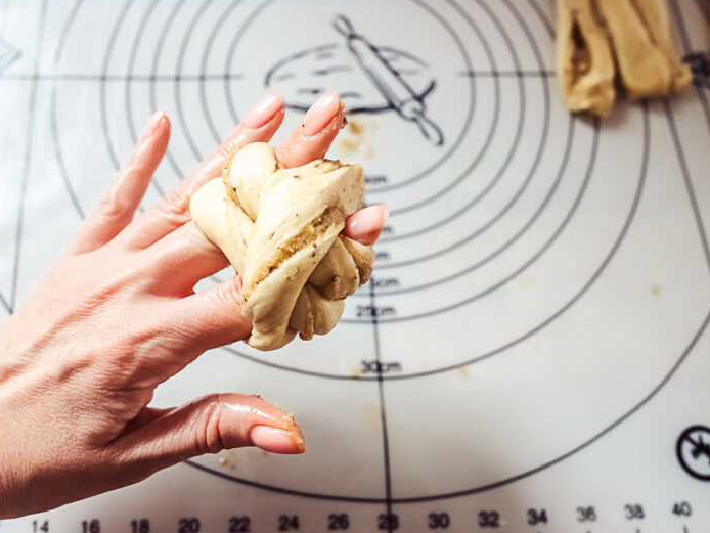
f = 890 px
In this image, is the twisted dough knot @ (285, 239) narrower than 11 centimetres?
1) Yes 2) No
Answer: 1)
